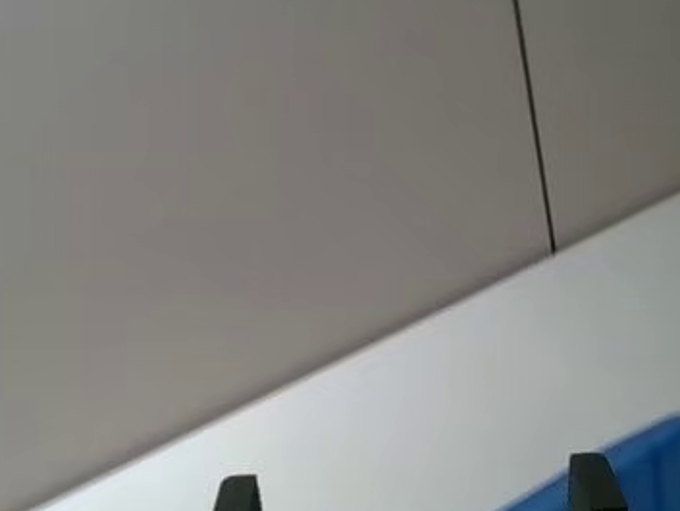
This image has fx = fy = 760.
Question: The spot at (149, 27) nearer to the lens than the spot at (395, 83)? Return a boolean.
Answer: True

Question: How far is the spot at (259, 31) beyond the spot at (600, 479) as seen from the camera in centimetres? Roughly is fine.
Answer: Around 31 cm

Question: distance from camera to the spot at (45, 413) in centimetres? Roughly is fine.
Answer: Around 50 cm

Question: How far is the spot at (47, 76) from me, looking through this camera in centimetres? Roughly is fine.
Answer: Around 44 cm

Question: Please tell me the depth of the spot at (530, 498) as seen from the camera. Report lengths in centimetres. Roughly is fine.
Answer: Around 32 cm

